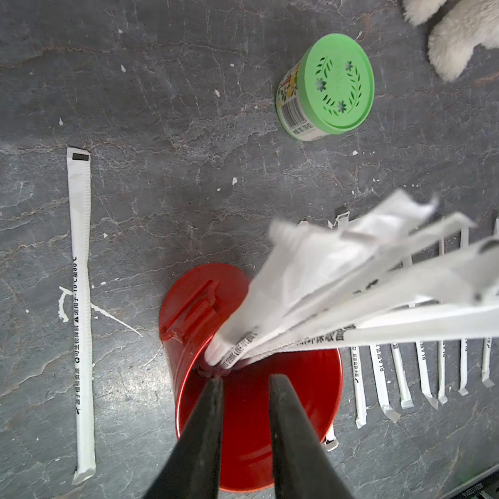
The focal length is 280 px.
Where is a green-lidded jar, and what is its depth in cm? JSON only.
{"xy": [327, 89], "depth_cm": 21.7}
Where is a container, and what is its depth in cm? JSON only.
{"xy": [193, 307], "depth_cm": 15.8}
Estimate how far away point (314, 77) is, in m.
0.21
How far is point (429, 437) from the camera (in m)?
0.38
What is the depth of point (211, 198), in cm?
23.9
